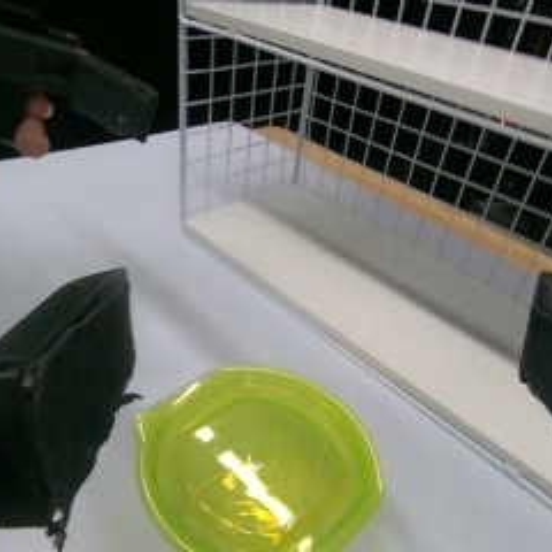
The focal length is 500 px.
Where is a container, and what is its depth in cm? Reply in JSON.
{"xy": [256, 458], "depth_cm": 22.5}
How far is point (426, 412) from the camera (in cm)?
32.9
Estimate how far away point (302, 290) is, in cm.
40.5
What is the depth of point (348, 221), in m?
0.507
